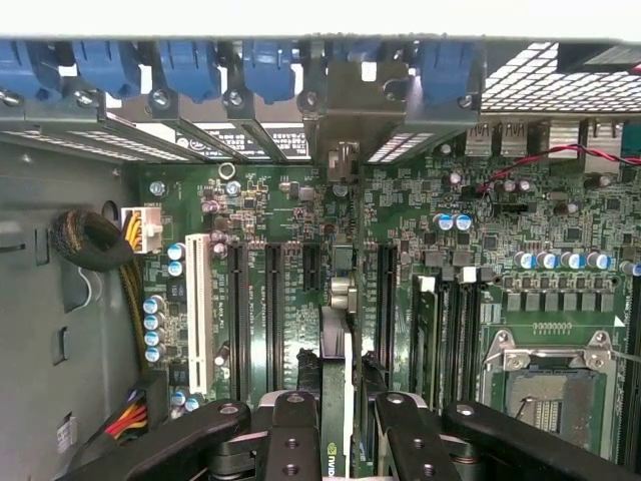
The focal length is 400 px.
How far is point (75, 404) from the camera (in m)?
0.17
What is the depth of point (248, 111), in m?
0.11
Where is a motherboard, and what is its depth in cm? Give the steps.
Position in the image: (488, 295)
Edges: (145, 262), (630, 310)
Size in the image = √((630 - 145)² + (310 - 262)²) = 487 px
Physical size ≈ 27.3 cm
Depth = focal length × physical size / size in the image = 400 × 27.3 / 487 = 22.4 cm
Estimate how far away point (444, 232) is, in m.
0.22
